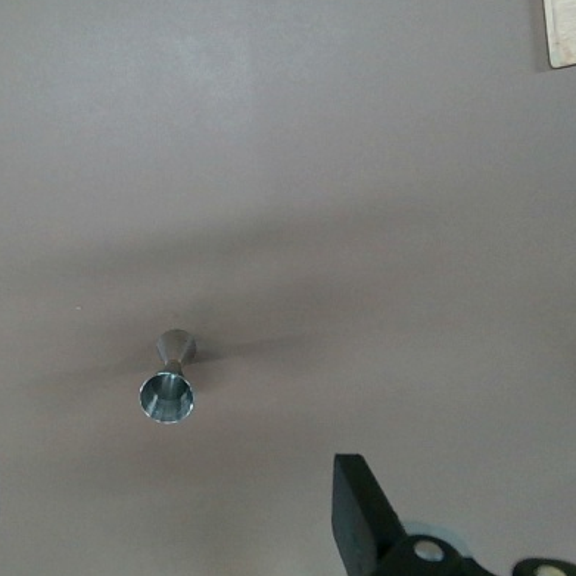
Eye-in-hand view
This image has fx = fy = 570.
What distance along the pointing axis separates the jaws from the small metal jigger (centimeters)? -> about 36.1cm
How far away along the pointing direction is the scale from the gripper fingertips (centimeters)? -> scale not visible
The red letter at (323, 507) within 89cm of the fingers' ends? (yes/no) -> not visible
